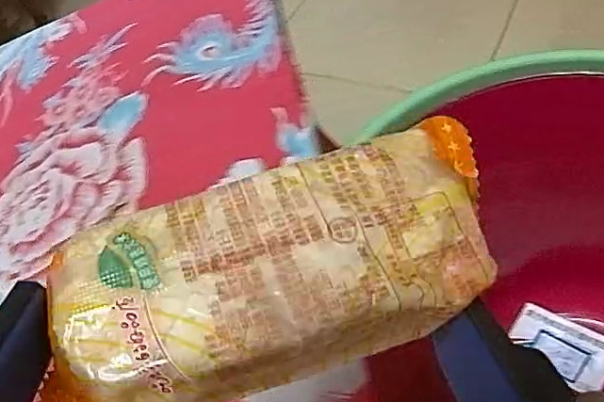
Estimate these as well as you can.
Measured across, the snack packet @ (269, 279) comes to 1.6 inches.
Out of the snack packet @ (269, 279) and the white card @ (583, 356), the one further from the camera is the white card.
